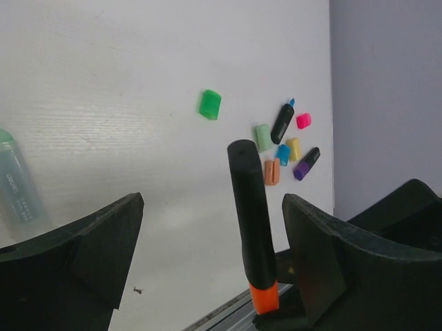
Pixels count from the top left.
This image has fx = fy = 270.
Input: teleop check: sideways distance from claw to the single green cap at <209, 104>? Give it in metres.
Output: left by 0.010 metres
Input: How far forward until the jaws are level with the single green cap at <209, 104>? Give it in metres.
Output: 0.191 metres
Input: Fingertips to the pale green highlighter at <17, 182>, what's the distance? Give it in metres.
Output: 0.153 metres
